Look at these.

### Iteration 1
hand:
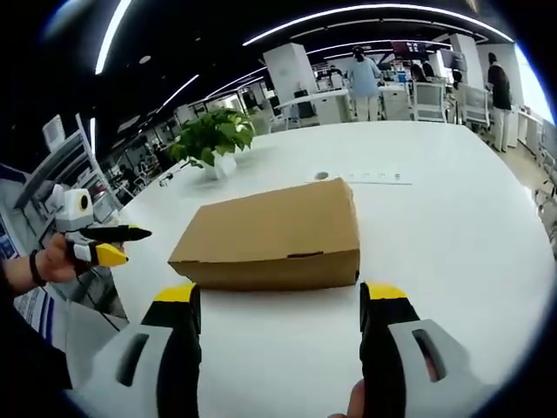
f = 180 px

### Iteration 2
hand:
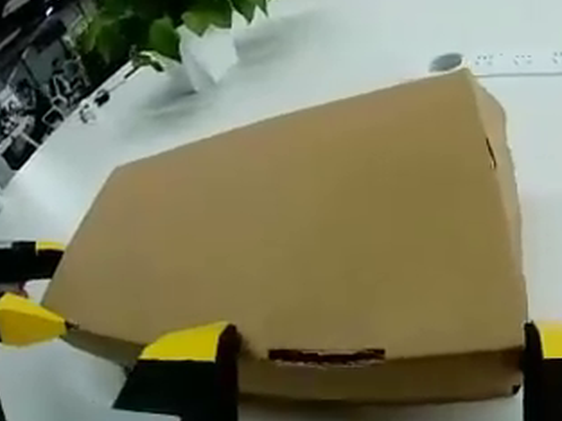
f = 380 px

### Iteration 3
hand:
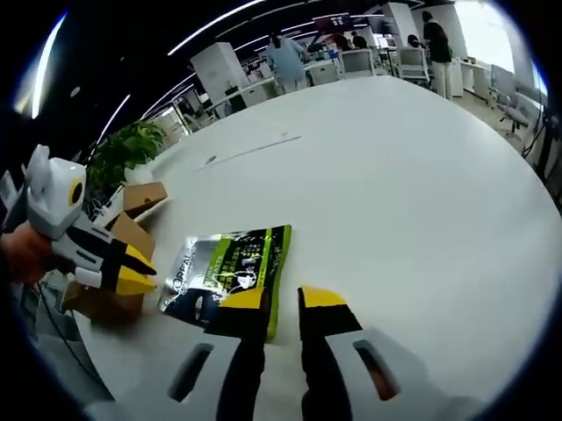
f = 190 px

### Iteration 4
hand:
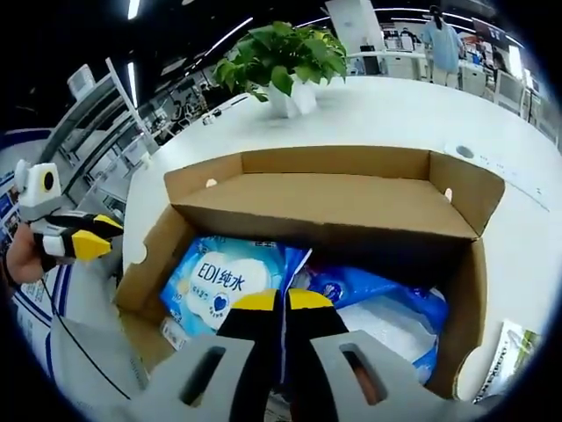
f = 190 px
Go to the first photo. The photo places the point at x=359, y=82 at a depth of 187 centimetres.
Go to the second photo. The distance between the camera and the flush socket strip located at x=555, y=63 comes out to 27 centimetres.
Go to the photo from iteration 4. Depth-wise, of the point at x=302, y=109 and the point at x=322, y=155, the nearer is the point at x=322, y=155.
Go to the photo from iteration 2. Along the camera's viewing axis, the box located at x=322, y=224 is 14 centimetres out.
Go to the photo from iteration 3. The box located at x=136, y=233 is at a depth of 24 centimetres.
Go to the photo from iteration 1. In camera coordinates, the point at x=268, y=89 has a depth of 517 centimetres.
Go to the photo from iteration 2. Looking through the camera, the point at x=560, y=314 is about 15 centimetres away.
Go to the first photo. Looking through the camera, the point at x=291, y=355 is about 18 centimetres away.
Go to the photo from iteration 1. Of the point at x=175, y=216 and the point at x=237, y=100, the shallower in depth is the point at x=175, y=216.
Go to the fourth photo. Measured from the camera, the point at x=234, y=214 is 15 centimetres away.
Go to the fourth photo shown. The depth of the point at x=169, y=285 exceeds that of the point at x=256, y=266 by 3 centimetres.
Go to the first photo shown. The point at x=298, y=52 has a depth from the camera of 391 centimetres.
